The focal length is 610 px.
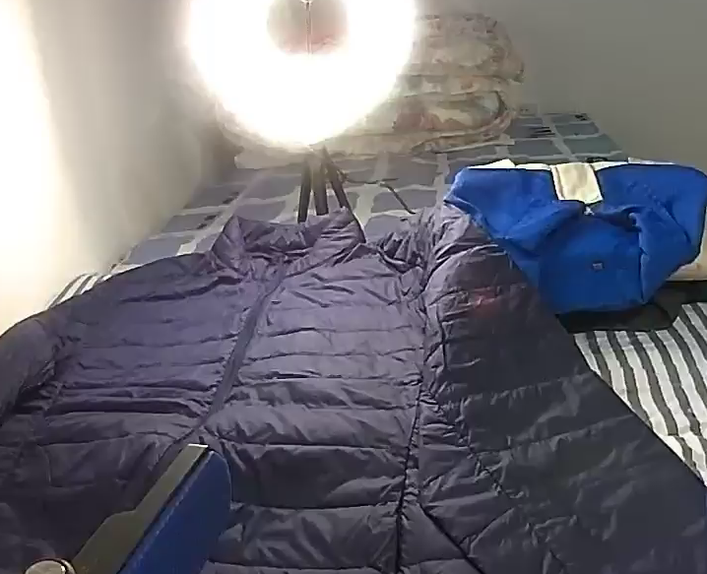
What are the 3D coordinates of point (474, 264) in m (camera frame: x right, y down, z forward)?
(0.116, -0.022, 0.580)

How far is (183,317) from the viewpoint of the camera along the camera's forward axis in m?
0.70

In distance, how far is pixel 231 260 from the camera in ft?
2.71

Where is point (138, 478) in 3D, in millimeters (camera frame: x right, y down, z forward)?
(-179, 153, 454)

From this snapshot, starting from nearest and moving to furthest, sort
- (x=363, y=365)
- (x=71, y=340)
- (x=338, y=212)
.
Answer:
(x=363, y=365) < (x=71, y=340) < (x=338, y=212)

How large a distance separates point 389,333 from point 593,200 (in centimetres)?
28.9

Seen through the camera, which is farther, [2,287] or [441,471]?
[2,287]

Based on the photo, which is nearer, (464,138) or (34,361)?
(34,361)

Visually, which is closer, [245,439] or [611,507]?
[611,507]

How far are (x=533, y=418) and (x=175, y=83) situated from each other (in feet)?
3.59

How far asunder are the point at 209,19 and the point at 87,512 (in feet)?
2.02

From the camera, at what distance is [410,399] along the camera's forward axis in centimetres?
49.3

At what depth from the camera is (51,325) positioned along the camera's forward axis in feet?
2.44

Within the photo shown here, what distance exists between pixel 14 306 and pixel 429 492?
679 millimetres

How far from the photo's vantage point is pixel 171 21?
3.900 ft

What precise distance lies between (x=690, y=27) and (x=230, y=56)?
58.08 inches

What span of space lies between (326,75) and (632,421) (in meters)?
0.63

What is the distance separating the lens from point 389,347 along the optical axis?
0.58 m

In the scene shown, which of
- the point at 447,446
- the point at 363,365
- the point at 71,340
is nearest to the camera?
the point at 447,446

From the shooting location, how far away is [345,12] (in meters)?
0.78

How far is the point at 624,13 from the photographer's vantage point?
1.55 meters

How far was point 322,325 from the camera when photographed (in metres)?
0.63

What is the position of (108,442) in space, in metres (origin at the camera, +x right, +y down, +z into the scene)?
(-0.221, 0.136, 0.498)
